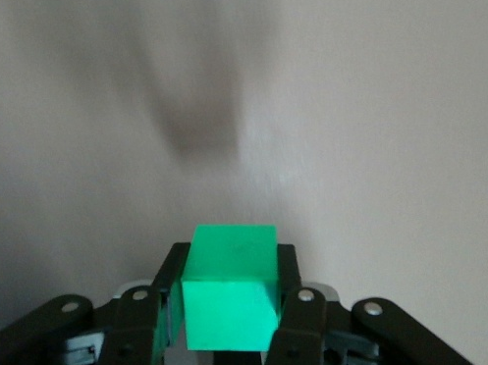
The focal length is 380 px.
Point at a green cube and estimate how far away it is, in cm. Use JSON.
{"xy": [231, 269], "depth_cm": 13.2}
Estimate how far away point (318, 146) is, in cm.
24.4
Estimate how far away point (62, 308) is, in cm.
10.7
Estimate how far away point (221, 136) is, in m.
0.236
